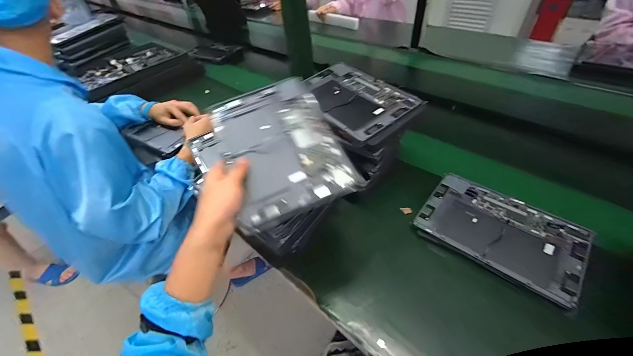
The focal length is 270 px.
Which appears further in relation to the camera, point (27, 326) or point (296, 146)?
point (27, 326)

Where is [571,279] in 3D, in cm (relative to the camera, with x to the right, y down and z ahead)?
(38.9, 15.5, 41.4)

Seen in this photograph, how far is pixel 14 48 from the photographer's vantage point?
51.4 cm

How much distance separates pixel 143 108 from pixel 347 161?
2.509 ft

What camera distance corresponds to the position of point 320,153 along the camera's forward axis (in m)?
0.408

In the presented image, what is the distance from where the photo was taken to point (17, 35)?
1.684 ft

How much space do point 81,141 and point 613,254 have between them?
0.922m

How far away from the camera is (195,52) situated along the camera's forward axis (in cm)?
128.6

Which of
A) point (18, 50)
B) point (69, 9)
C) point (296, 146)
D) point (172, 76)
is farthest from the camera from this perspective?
point (69, 9)

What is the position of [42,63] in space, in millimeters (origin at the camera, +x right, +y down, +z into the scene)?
(-536, -222, 529)

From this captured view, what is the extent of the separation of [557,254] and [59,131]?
0.870 metres

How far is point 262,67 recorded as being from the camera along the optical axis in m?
1.378

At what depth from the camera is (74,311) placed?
1.177 meters

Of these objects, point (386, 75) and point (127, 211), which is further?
point (386, 75)

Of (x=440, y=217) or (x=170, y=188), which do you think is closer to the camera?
(x=440, y=217)

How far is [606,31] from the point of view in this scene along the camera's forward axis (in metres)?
1.012

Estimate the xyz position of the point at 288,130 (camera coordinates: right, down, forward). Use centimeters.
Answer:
(-4.5, -7.7, 44.0)

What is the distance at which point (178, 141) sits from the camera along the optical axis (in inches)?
32.04

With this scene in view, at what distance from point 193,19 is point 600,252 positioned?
8.751 ft

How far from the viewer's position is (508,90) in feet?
2.873

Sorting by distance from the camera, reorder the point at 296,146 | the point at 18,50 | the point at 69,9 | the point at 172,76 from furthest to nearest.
the point at 69,9
the point at 172,76
the point at 18,50
the point at 296,146

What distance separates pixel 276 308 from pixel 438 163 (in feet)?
2.804

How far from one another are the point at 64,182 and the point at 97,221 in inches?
3.68
